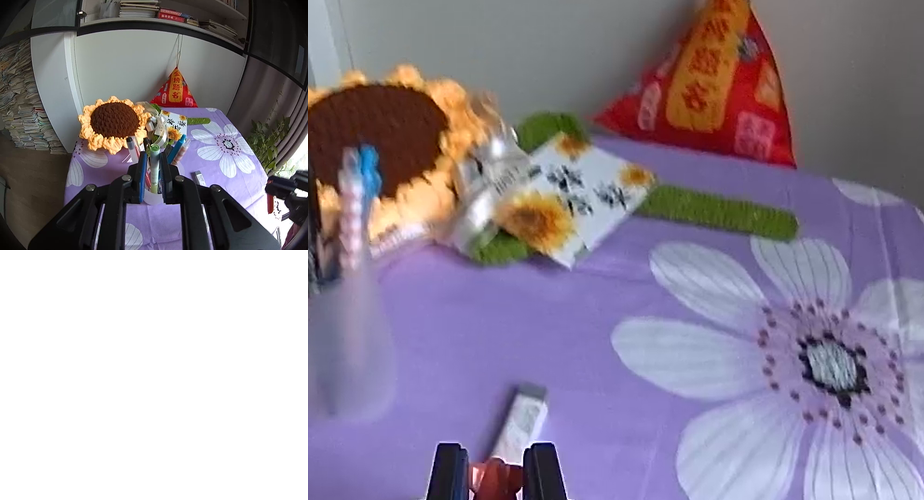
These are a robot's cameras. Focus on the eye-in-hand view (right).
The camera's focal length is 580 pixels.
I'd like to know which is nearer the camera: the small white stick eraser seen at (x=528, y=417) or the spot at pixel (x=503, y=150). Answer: the small white stick eraser seen at (x=528, y=417)
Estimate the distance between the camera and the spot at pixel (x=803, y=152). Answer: 27.4 inches
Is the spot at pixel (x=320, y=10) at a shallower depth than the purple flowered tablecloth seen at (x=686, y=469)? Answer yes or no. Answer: no
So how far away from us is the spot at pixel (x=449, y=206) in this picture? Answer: 15.5 inches
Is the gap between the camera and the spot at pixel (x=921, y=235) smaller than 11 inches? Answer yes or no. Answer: no
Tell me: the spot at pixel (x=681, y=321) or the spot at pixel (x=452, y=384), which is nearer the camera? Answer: the spot at pixel (x=452, y=384)
